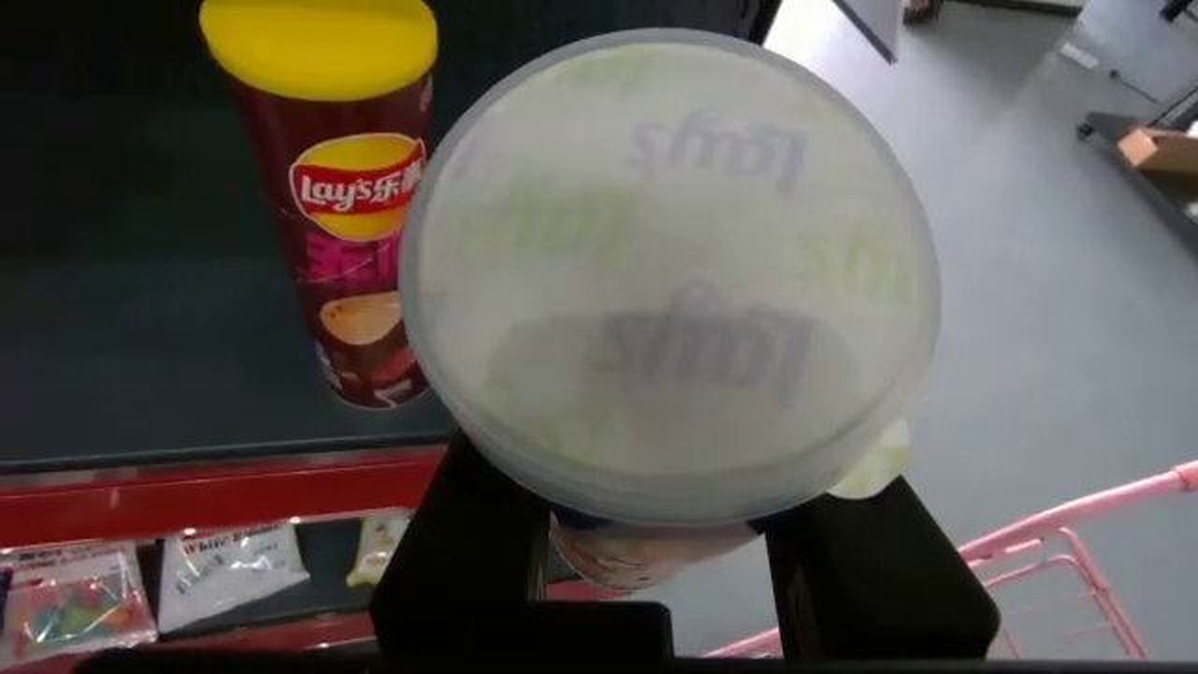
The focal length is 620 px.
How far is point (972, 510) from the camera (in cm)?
152.4
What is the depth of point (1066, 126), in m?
2.59
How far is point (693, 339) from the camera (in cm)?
6.9
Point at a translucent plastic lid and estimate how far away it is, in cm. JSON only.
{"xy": [671, 287], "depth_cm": 7.2}
